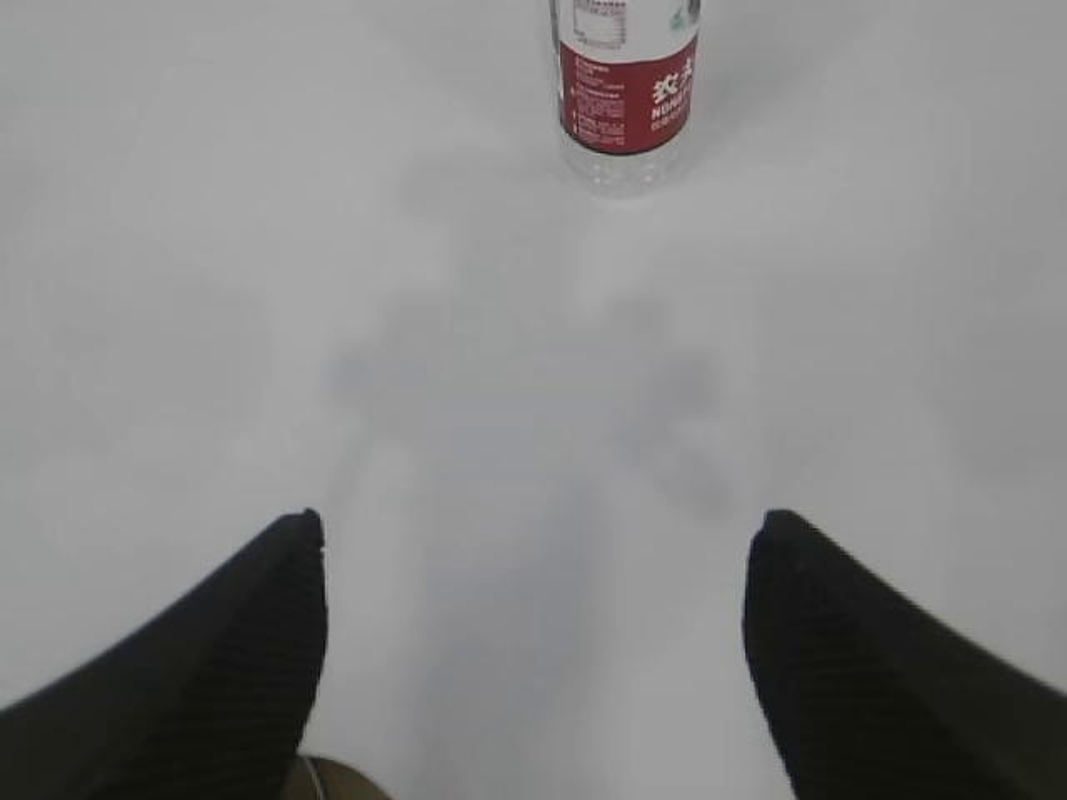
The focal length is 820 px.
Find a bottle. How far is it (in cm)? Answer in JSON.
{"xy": [624, 57], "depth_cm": 32.9}
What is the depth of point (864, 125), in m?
0.418
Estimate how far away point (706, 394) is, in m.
0.361
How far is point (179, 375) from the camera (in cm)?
39.2
